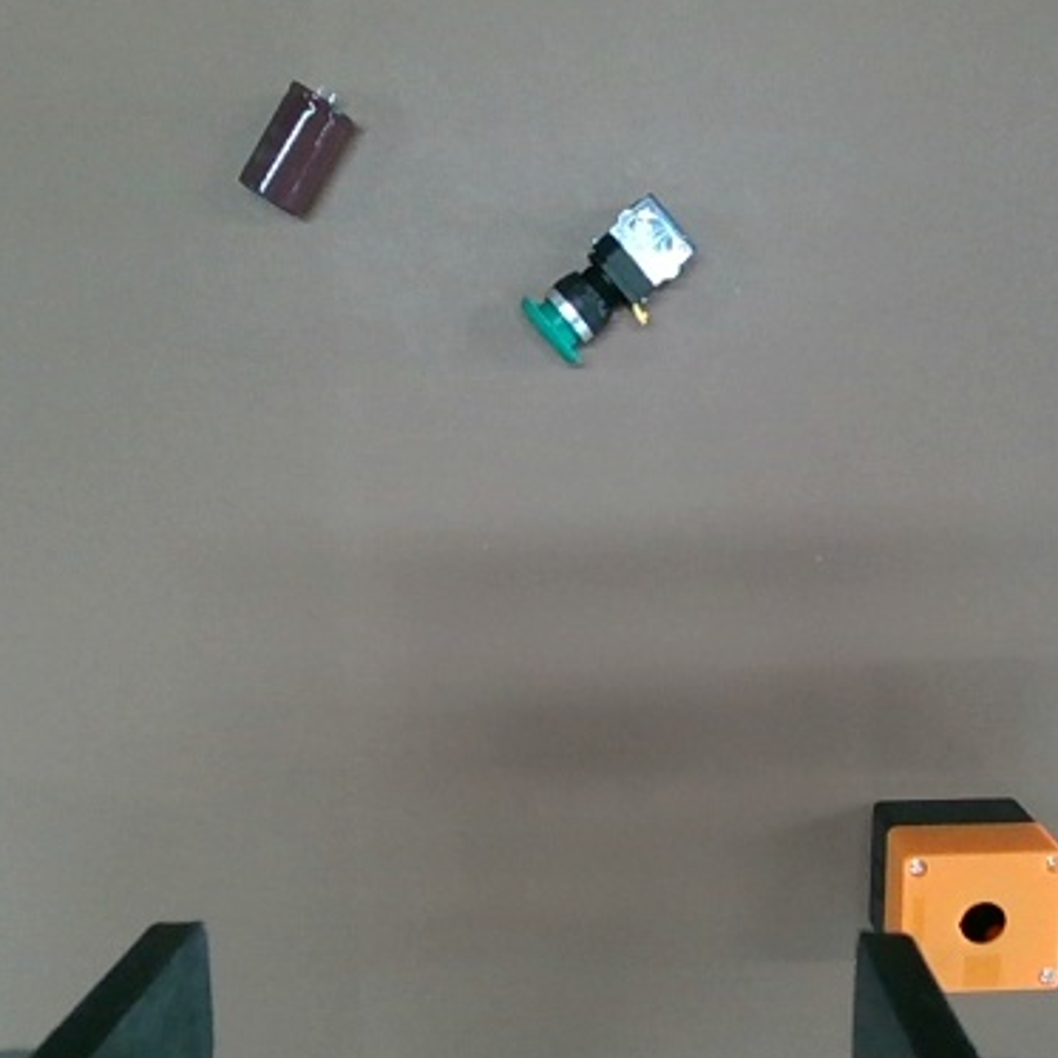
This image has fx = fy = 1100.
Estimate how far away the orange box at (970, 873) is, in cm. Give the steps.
Physical size ~ 9.0 cm
Opposite edges: (970, 801), (970, 991)
Apparent size = 991 - 801 = 190 px
Distance from the camera = focal length * physical size / apparent size = 1100 * 9.0 / 190 = 52.1 cm
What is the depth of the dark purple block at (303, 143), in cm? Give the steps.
Physical size ~ 5.2 cm
Opposite edges: (270, 199), (331, 97)
Apparent size = sqrt((331 - 270)**2 + (199 - 97)**2) = 119 px
Distance from the camera = focal length * physical size / apparent size = 1100 * 5.2 / 119 = 48.1 cm
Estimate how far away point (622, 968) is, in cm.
58.1
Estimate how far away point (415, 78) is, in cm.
49.8
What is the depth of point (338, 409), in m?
0.527
